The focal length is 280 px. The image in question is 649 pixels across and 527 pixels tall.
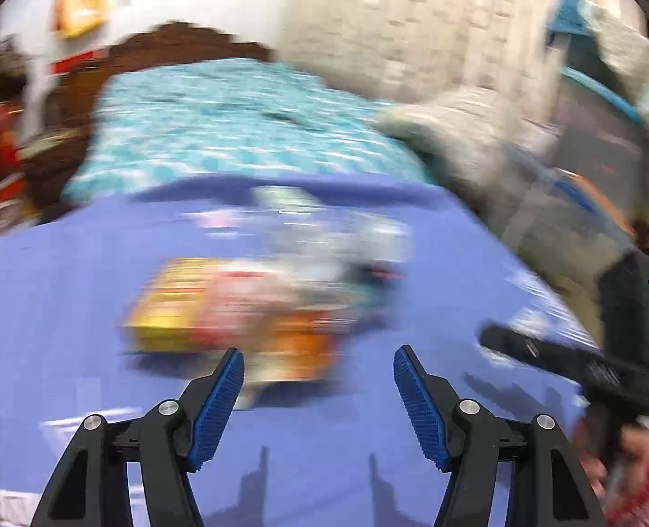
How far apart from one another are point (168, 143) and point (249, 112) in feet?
1.59

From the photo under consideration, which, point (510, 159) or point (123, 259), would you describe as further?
point (510, 159)

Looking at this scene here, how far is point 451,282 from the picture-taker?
34.4 centimetres

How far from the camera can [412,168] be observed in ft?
2.33

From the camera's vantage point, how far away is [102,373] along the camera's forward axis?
6.34 inches

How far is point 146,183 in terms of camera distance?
1.316 feet

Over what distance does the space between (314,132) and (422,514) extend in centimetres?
94.7

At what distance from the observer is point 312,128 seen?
0.91 meters

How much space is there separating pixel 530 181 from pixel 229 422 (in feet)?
2.43

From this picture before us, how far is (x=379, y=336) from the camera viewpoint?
0.834 ft

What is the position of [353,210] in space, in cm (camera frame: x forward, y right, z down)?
(46.5, 4.9, -9.0)

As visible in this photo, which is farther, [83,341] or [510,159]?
[510,159]

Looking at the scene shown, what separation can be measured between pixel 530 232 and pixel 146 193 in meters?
0.83

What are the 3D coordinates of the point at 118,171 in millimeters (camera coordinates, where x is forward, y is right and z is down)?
(414, -395, -187)

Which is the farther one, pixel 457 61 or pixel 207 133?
pixel 457 61

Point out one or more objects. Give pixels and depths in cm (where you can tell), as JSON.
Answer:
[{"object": "plastic storage box", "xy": [570, 196]}, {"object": "teal patterned cover", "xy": [236, 123], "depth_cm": 84.0}, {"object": "blue mat", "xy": [76, 306]}]

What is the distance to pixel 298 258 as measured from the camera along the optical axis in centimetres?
21.9

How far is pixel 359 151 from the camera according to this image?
67.5 centimetres
